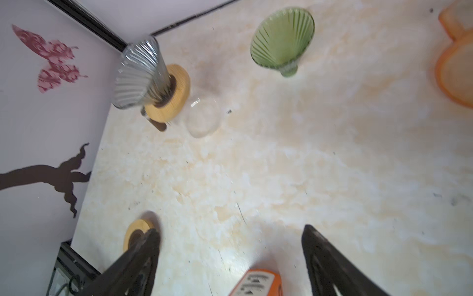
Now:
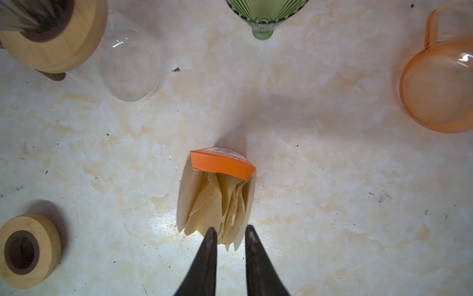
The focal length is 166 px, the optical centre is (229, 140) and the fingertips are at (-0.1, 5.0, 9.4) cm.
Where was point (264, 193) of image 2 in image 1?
[307, 199]
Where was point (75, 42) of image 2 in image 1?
[176, 103]
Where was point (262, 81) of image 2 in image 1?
[293, 106]
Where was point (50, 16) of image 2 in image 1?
[166, 94]
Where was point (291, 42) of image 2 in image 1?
[314, 72]
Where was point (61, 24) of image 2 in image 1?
[170, 97]
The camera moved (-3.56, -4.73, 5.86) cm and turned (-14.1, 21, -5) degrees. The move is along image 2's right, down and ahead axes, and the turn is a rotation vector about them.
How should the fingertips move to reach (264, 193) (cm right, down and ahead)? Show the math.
In image 1: (307, 199)
Lens distortion: small
With the camera's turn undone = (307, 199) rotated by (14.1, -21, 5) degrees = (236, 156)
Disparity in y = 156 − 193 = -37 px
Pixels from centre = 156 − 140 = 16 px
Depth = (focal length × move down − pixels from centre × move ahead) / disparity = (166 × (-4.73) − 16 × 5.86) / (-37) = (-785.18 − 93.76) / (-37) = -878.94 / (-37) = 23.8 cm
Right of the camera ≈ 5.0 cm
Down from the camera ≈ 7.1 cm
From the fingertips = (right, down, depth) − fingertips = (5.0, 7.1, 23.8) − (-0.1, 5.0, 9.4) = (5.1, 2.1, 14.4) cm
Is that point where the fingertips would close? no
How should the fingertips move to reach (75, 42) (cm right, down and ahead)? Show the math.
In image 1: (176, 103)
Lens distortion: small, but non-square pixels can throw off triangulation
Estimated depth ≈ 13.7 cm
Right of the camera ≈ -12.8 cm
Down from the camera ≈ -7.6 cm
From the fingertips = (right, down, depth) − fingertips = (-12.8, -7.6, 13.7) − (-0.1, 5.0, 9.4) = (-12.7, -12.6, 4.3) cm
Is that point where the fingertips would close? no
